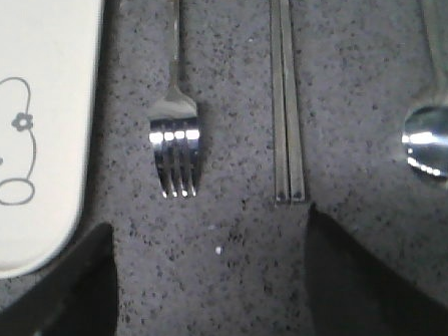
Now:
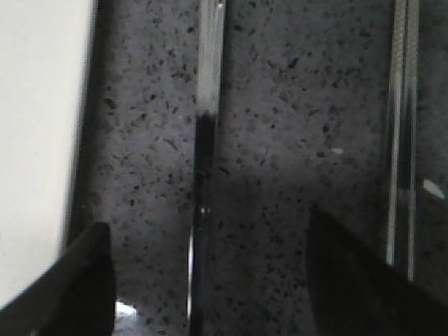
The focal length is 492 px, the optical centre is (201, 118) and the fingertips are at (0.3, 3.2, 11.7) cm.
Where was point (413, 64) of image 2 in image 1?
out of view
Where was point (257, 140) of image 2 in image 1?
out of view
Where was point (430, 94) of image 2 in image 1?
out of view
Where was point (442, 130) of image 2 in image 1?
out of view
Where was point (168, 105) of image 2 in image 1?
out of view
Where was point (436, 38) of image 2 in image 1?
out of view
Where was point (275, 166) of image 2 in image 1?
[213, 2]
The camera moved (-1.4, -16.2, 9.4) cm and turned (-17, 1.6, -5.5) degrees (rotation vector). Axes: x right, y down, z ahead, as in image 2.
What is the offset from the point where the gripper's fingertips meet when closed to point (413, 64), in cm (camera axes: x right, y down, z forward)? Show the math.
Match in image 1: out of view, so can't triangulate
Estimated depth ≈ 15.5 cm
Right of the camera = (x − centre x) × depth ÷ focal length = (413 − 201) × 15.5 ÷ 492 = 6.7 cm
Down from the camera = (y − centre y) × depth ÷ focal length = (64 − 118) × 15.5 ÷ 492 = -1.7 cm
Offset = (right, down, depth) − fingertips = (6.7, -1.7, 15.5) − (0.3, 3.2, 11.7) = (6.4, -4.9, 3.8) cm
Is that point where the fingertips would close? no
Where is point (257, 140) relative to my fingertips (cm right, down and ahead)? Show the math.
Match in image 1: out of view, so can't triangulate
Estimated depth ≈ 15.9 cm
Right of the camera = (x − centre x) × depth ÷ focal length = (257 − 201) × 15.9 ÷ 492 = 1.8 cm
Down from the camera = (y − centre y) × depth ÷ focal length = (140 − 118) × 15.9 ÷ 492 = 0.7 cm
Offset = (right, down, depth) − fingertips = (1.8, 0.7, 15.9) − (0.3, 3.2, 11.7) = (1.5, -2.5, 4.2) cm
Is that point where the fingertips would close? no
